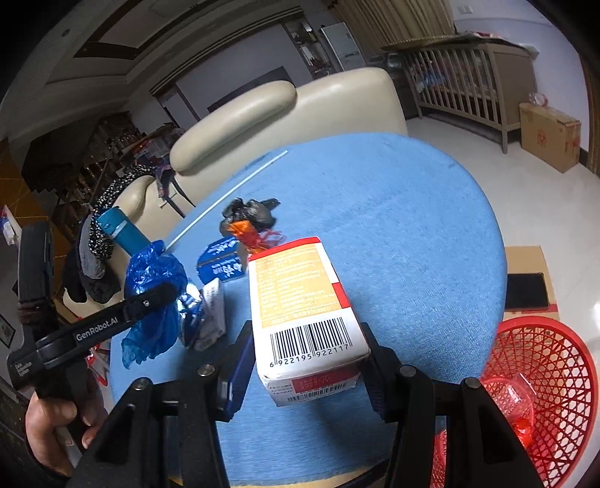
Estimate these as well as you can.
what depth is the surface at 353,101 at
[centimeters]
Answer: Maybe 64.3 centimeters.
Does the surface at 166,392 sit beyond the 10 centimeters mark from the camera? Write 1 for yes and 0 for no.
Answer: 0
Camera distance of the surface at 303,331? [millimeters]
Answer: 91 millimeters or so.
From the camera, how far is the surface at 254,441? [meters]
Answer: It's roughly 0.169 meters from the lens.
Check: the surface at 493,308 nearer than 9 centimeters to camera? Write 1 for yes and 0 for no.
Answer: 0
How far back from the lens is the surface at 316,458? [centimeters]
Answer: Maybe 14.0 centimeters.
